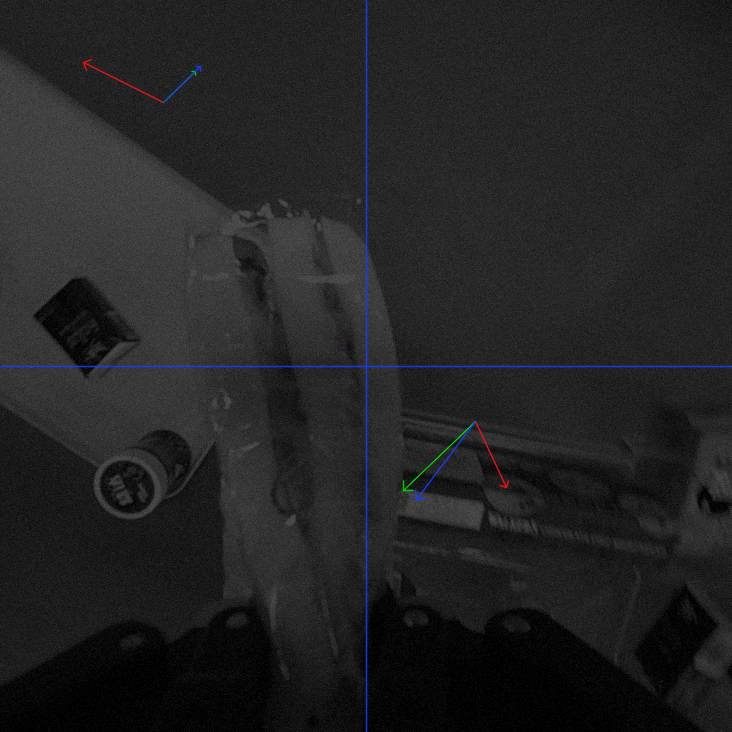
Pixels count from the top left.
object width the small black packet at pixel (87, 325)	7.5 cm
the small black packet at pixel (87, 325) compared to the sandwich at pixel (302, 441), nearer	The sandwich
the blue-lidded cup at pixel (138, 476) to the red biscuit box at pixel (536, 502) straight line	30.6 cm
